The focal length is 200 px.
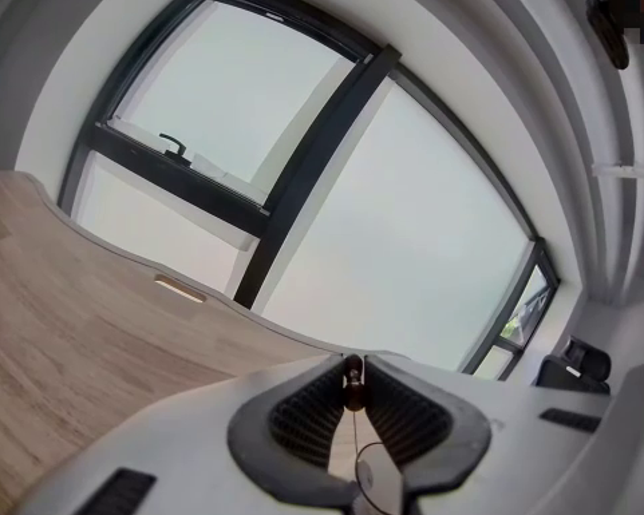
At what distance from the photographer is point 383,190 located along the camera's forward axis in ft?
2.728

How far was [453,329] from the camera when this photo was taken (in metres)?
1.127

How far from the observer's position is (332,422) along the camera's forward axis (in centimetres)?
7.8

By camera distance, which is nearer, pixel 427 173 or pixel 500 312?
pixel 427 173

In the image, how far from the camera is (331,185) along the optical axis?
791 mm

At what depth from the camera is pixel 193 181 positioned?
0.649m

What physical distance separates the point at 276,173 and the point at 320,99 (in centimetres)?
34.9

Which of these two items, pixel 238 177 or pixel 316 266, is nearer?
pixel 238 177

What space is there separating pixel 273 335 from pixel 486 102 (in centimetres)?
113.4

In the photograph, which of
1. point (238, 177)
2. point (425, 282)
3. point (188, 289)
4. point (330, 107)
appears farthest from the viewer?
point (425, 282)

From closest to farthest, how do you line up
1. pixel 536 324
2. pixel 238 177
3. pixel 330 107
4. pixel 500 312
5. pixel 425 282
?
1. pixel 330 107
2. pixel 238 177
3. pixel 425 282
4. pixel 500 312
5. pixel 536 324

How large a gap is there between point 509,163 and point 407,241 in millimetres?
744

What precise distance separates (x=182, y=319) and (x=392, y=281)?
33.98 inches

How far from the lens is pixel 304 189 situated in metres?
0.677

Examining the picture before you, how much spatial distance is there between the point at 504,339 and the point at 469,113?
1823 mm

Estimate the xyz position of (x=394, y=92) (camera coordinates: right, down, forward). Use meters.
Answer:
(0.305, -0.758, 0.729)

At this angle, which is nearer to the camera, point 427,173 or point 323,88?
point 323,88

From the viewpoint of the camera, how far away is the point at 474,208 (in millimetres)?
938

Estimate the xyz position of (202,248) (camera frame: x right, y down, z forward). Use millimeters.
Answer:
(-461, -35, 742)

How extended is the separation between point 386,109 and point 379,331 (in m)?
1.091

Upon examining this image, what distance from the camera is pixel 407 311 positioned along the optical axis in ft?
3.313

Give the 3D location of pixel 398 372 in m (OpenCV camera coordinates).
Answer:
(0.029, 0.047, 0.071)

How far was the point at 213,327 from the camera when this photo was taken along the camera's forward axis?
13.39 inches
